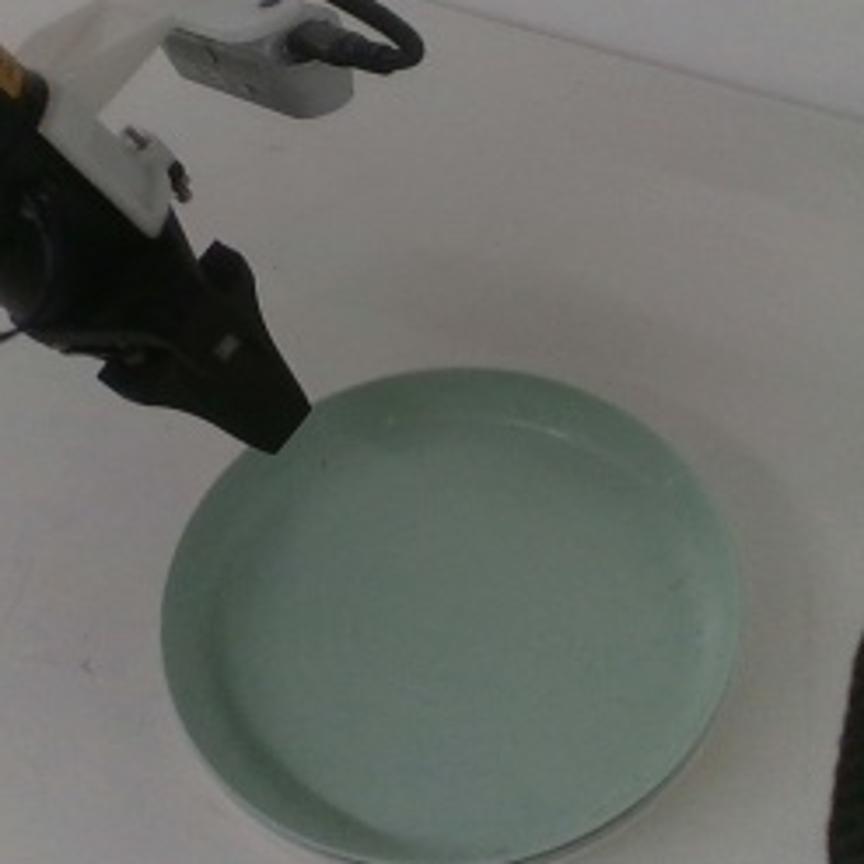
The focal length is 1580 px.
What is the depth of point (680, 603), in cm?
51.0
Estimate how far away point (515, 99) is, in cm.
70.0
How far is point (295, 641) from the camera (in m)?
0.522
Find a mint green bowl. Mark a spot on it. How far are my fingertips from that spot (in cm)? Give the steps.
Where the fingertips would meet: pixel (350, 746), depth ≈ 11.9 cm
Mint green bowl: pixel (452, 610), depth ≈ 52.1 cm
Ahead = object depth - fingertip depth = 52.1 - 11.9 = 40.2 cm
Right of the fingertips ≈ 5.9 cm
Down from the fingertips ≈ 6.4 cm
Straight-line distance = √(ahead² + right² + down²) = √(40.2² + 5.9² + 6.4²) = 41.1 cm
